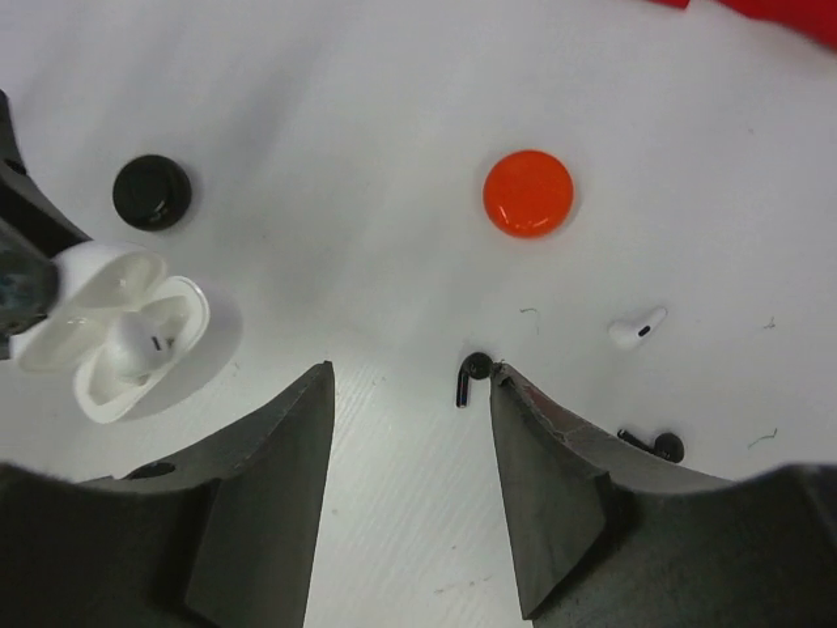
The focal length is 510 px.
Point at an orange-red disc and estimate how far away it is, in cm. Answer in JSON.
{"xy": [527, 192], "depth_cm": 27.5}
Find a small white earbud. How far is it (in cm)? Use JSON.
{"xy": [629, 334], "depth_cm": 27.2}
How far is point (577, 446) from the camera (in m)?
0.086
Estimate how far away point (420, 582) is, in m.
0.279
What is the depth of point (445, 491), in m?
0.283
